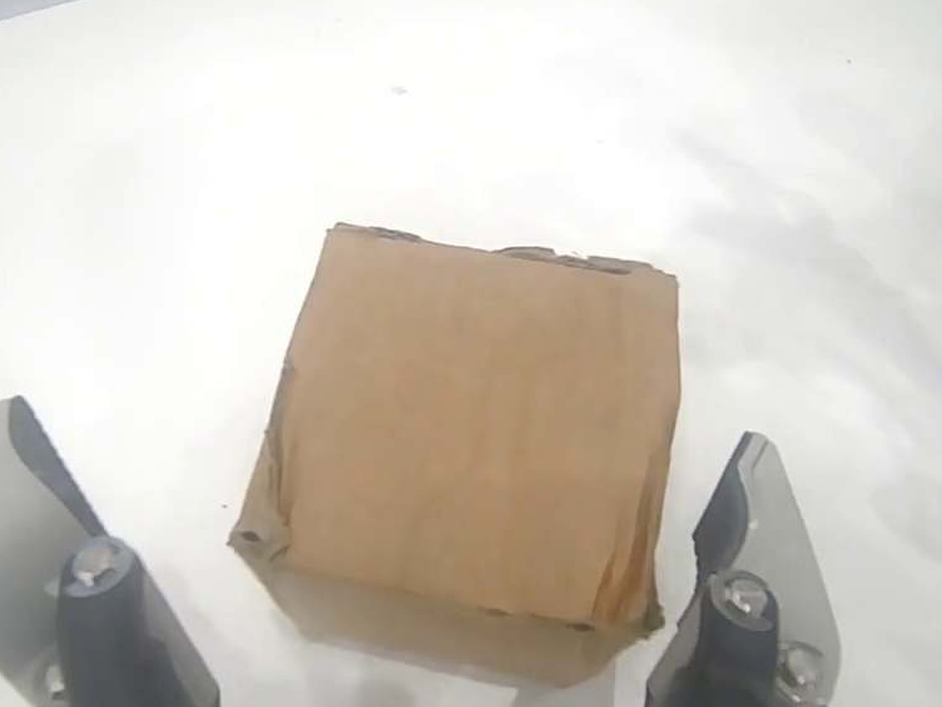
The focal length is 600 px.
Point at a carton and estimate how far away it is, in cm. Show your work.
Position in the image: (481, 448)
Endpoints: (268, 425), (664, 483)
Size in pixels = √((664 − 268)² + (483 − 425)²) = 400 px
True size ≈ 7.1 cm
Distance = focal length × true size ÷ size in pixels = 600 × 7.1 ÷ 400 = 10.7 cm
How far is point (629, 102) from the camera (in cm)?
30.5
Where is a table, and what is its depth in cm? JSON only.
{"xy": [29, 188], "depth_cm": 27.3}
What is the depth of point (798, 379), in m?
0.218
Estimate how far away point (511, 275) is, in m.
0.129
